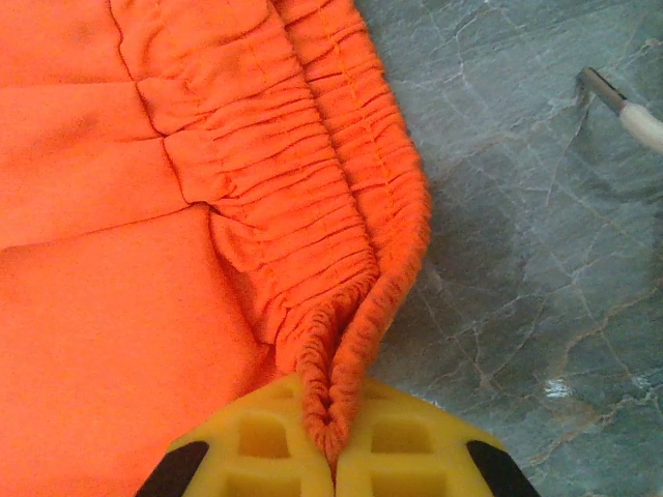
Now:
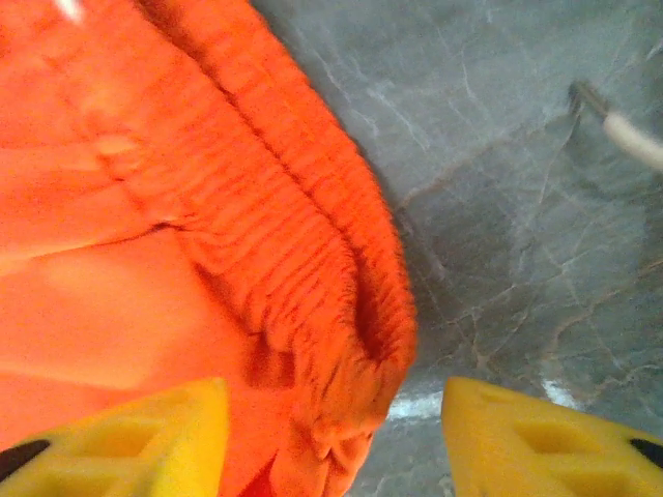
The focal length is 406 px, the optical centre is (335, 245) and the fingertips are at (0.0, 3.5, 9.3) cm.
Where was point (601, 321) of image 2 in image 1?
[616, 335]
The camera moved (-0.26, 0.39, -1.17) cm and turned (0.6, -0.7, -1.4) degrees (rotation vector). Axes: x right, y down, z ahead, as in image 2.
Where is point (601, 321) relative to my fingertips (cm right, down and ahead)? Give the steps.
Same point in image 1: (616, 335)
Lens distortion: small
Without the rotation = (616, 335) rotated by (-0.6, 0.7, 1.4) degrees = (622, 347)
Shift in y = 347 - 321 = 26 px
Pixels from centre = 347 - 245 = 102 px
Depth = (focal length · move down - pixels from centre · move ahead) / shift = (406 · 0.39 - 102 · (-1.17)) / 26 = (158.34 - (-119.34)) / 26 = 277.68 / 26 = 10.7 cm
Right of the camera = (x - centre x) · depth / focal length = (601 - 335) · 10.7 / 406 = 7.0 cm
Down from the camera = (y - centre y) · depth / focal length = (321 - 245) · 10.7 / 406 = 2.0 cm
From the fingertips = (right, down, depth) - fingertips = (7.0, 2.0, 10.7) - (0.0, 3.5, 9.3) = (7.0, -1.5, 1.4) cm
If I closed now, would that point be between the fingertips? no
